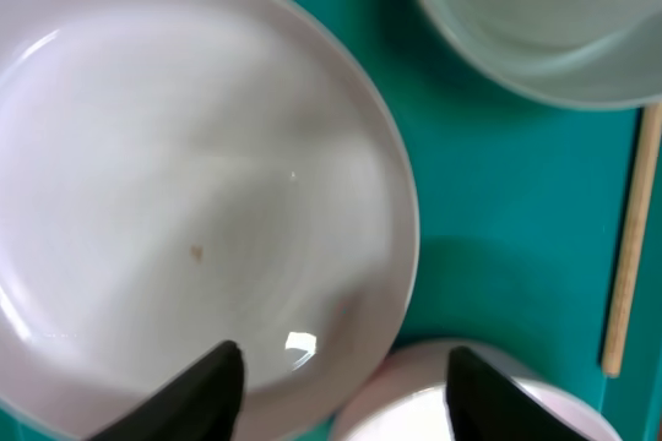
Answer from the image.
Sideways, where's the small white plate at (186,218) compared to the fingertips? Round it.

Left 6 centimetres.

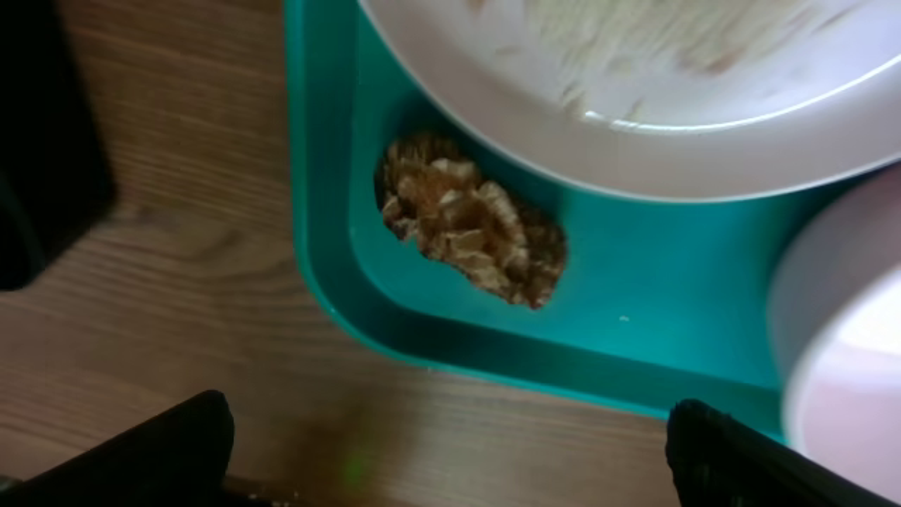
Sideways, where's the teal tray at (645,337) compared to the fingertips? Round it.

Right 8 centimetres.

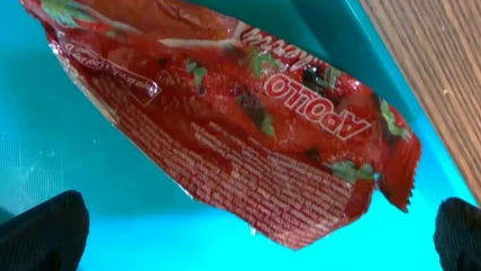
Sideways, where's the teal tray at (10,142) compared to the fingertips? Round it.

Left 8 centimetres.

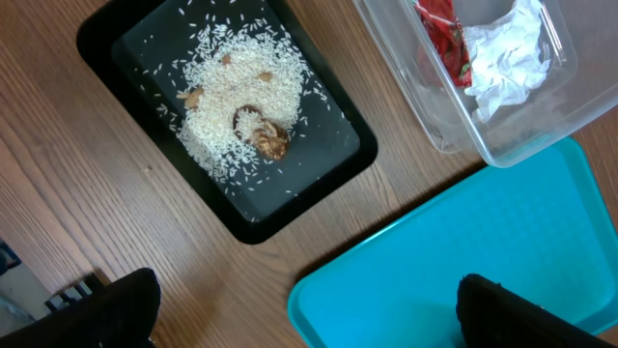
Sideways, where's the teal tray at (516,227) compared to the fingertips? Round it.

Right 27 centimetres.

